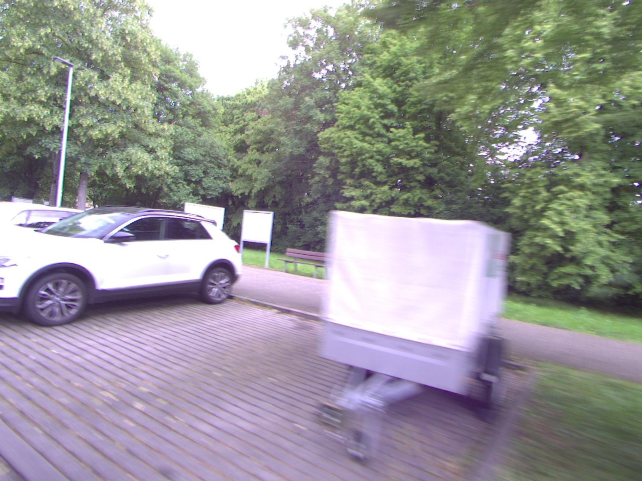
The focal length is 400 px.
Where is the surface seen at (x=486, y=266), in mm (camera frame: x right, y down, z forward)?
(1297, 198, 3026)

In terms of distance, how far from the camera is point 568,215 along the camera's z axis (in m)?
11.0

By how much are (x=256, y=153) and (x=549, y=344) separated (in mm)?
29364

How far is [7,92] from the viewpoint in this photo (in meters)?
21.1

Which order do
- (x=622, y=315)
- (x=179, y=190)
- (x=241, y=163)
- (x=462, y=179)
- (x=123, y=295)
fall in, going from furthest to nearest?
1. (x=241, y=163)
2. (x=179, y=190)
3. (x=462, y=179)
4. (x=622, y=315)
5. (x=123, y=295)

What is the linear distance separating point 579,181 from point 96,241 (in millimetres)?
12073

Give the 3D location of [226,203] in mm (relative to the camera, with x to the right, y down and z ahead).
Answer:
(-11381, -4317, 49147)

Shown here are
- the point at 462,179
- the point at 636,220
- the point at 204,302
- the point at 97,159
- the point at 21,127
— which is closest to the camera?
the point at 204,302

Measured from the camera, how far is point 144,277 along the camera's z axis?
6.08 metres

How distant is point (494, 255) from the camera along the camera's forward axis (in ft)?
11.4

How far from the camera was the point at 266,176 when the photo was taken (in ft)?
88.9

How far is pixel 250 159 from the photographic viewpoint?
31.6m

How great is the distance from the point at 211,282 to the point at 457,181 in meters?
15.3

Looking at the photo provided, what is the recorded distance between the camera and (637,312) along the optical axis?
13.3m

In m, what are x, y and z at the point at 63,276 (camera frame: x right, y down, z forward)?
(-3.20, 0.44, 5.15)

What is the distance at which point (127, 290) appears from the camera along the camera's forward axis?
5849 millimetres

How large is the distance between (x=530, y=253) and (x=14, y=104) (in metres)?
23.9

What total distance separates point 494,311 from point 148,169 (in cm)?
2385

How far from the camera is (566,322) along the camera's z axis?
7999 mm

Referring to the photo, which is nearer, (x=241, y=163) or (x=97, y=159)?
(x=97, y=159)

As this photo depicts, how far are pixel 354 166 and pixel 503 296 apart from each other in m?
15.8

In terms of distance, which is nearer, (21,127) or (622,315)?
(622,315)

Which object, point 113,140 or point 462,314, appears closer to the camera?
point 462,314
